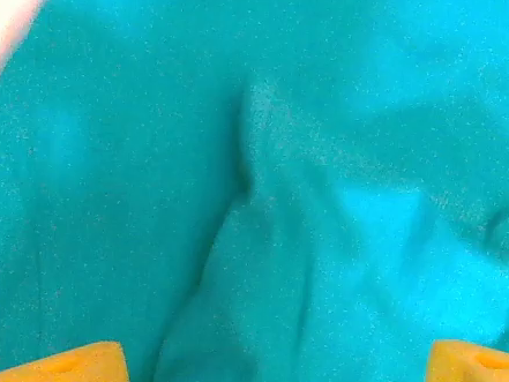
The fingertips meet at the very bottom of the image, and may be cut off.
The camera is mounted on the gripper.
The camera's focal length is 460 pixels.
need to line up on the teal cloth at <287, 158>, how much each way
Answer in inches. Leave out the unit. Use signs: + is right and down.
Answer: (0.2, -0.2)
How far is the teal cloth at <287, 158> in front of your fingers, counting only the gripper's forward direction? Answer in inches. Leave out the unit.
Answer: 4.2
